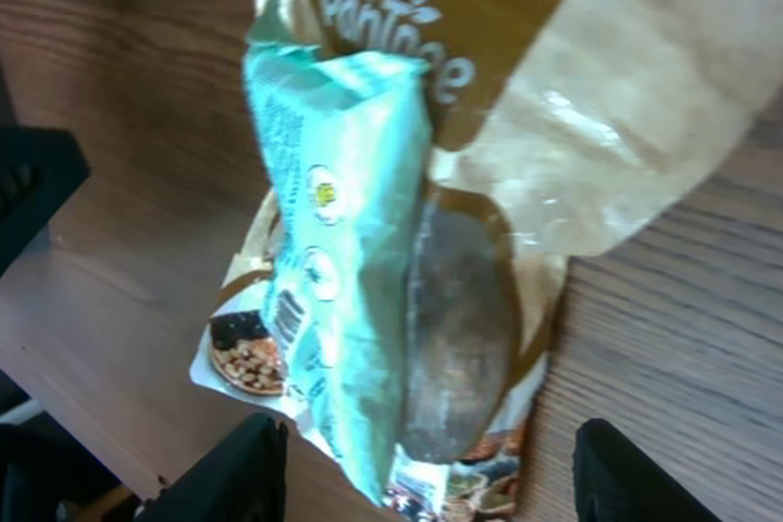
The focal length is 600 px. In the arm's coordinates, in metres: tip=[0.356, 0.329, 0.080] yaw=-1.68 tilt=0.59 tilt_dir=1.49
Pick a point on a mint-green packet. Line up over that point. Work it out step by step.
Mint-green packet: pixel (343, 126)
Going straight down, the gripper lands at: (629, 243)
Gap right in the picture ≈ -0.041 m
Gap up in the picture ≈ 0.040 m
Picture right, in the arm's axes = (cos(yaw), sin(yaw)) = (cos(-1.68), sin(-1.68)) = (-0.109, -0.994)
Picture up, in the arm's axes = (-sin(yaw), cos(yaw)) = (0.994, -0.109)
Move = gap right × picture right + gap up × picture up = -0.041 × (-0.109, -0.994) + 0.040 × (0.994, -0.109) = (0.044, 0.036) m
Target = tip + move = (0.356, 0.329) + (0.044, 0.036) = (0.400, 0.365) m
Length of the move = √(0.044² + 0.036²) = 0.057 m
Lined up to begin with (within 0.02 m)? 0.057 ≥ 0.02, so no
